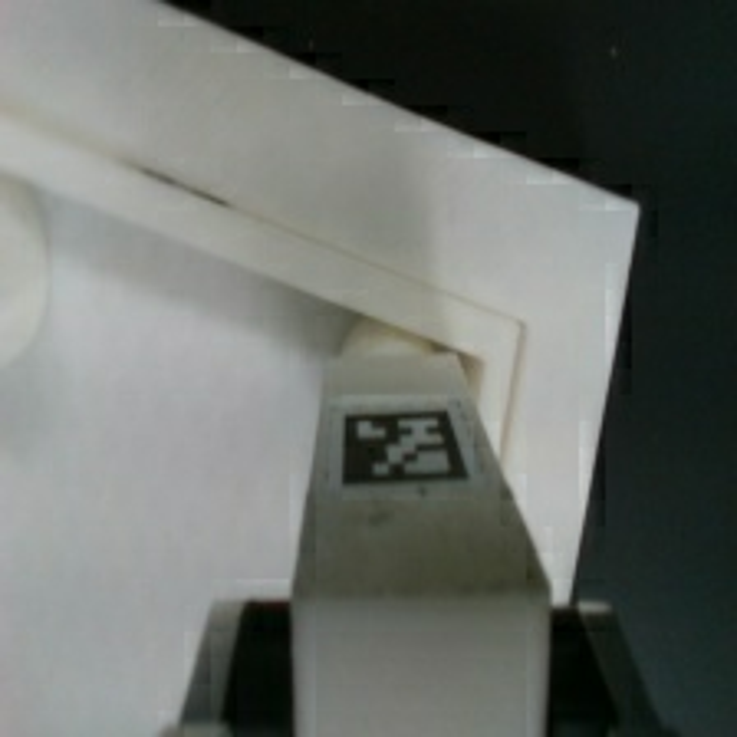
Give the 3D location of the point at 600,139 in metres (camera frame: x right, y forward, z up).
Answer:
(0.062, 0.142, 0.034)

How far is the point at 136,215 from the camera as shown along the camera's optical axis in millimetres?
121

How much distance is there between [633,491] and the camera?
0.15 m

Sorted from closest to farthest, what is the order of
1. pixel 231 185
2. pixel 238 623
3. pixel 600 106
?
pixel 238 623 → pixel 231 185 → pixel 600 106

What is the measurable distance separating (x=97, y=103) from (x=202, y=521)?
0.07 metres

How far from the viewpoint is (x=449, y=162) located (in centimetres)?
11.7

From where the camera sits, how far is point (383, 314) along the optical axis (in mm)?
122

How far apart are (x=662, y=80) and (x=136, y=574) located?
0.17 metres

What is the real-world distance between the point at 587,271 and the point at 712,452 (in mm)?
66

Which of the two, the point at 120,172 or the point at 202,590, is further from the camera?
the point at 202,590

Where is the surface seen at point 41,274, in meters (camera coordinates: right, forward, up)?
(-0.092, 0.144, 0.014)

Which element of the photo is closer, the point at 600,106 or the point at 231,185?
the point at 231,185

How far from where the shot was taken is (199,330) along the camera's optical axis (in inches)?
5.95

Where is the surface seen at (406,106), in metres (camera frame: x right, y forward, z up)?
(0.009, 0.142, 0.039)

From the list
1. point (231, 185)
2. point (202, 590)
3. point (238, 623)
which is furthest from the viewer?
point (202, 590)

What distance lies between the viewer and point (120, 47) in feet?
0.38

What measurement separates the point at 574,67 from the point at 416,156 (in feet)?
0.17

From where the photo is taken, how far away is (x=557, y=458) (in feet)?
0.41

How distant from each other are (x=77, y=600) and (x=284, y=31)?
0.387 feet

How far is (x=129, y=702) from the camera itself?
0.552ft

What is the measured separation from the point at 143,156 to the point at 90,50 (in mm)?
17

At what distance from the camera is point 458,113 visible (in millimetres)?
142
